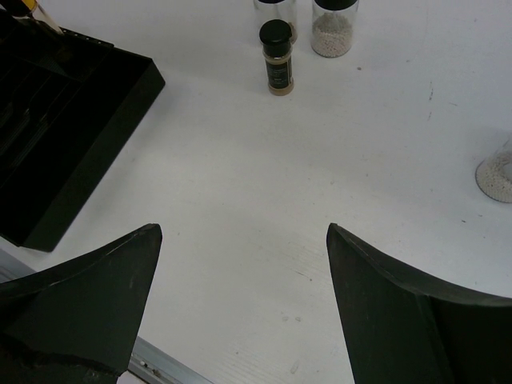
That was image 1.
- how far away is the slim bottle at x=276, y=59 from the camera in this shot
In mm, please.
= 417
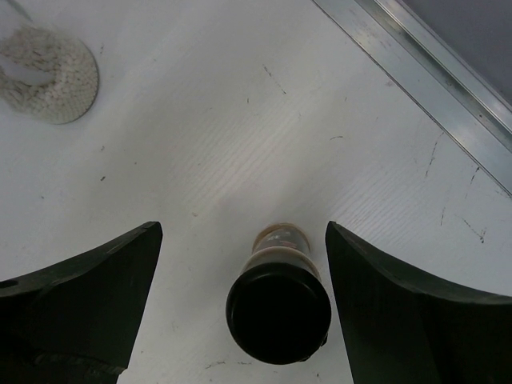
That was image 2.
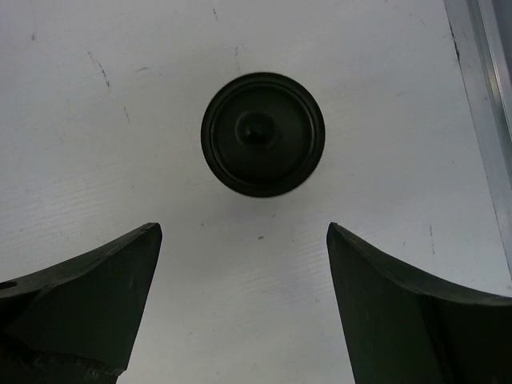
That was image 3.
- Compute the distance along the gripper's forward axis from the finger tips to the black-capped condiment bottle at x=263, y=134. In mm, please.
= 10
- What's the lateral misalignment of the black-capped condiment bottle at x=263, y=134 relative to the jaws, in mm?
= right by 9
